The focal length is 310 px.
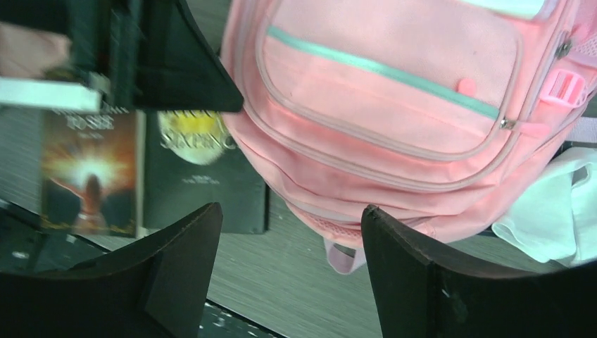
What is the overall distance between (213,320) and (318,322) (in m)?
0.127

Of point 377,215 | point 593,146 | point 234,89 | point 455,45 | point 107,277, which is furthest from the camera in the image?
point 593,146

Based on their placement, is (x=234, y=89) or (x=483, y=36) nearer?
(x=234, y=89)

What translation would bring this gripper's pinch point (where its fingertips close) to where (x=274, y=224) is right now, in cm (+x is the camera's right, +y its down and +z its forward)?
(-2.0, 4.3, 20.9)

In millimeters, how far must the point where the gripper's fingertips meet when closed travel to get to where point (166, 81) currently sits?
108

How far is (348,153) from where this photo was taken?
28.3 centimetres

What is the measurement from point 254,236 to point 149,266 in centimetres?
28.8

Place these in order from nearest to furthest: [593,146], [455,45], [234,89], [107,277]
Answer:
1. [107,277]
2. [234,89]
3. [455,45]
4. [593,146]

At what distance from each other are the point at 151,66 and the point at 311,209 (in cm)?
16.4

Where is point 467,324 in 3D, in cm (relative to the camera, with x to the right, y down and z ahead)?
(3.5, 3.1, 6.1)

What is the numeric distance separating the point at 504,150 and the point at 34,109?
54.8 centimetres

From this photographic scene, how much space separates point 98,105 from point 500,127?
419mm

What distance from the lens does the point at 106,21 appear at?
0.153 metres

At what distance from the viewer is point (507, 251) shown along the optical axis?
33.0 cm

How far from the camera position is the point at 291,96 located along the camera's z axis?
269mm

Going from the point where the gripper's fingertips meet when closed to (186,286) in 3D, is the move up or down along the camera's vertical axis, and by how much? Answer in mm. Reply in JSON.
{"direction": "down", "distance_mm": 21}

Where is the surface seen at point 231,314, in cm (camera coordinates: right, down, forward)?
(-7.6, 17.1, 36.6)

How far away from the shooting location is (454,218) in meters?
0.273

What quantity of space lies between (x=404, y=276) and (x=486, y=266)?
0.024 m

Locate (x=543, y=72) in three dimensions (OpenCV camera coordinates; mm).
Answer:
(222, -89, 269)

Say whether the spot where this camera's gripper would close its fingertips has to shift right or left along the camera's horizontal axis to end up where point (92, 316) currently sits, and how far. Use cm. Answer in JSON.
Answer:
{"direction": "left", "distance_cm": 3.6}

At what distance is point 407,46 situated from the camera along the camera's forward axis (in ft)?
0.868

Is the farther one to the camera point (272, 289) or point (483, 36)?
point (272, 289)

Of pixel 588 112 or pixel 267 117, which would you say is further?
pixel 588 112

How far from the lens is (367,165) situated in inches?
11.02

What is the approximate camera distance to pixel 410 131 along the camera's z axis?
0.263 metres

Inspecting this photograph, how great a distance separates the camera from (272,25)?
10.56 inches
